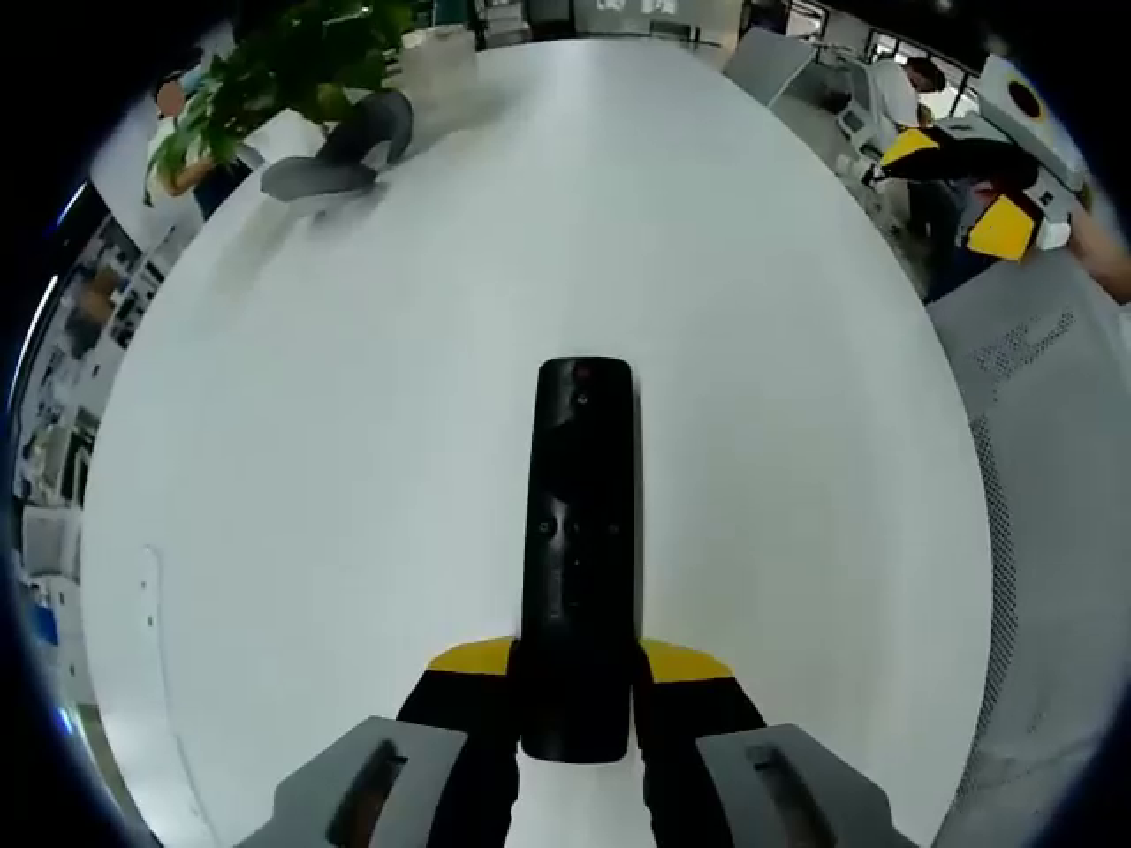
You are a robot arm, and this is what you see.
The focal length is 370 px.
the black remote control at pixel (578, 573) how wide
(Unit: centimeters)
Roughly 3.5 cm.
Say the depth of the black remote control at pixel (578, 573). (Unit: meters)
Maybe 0.114 m.
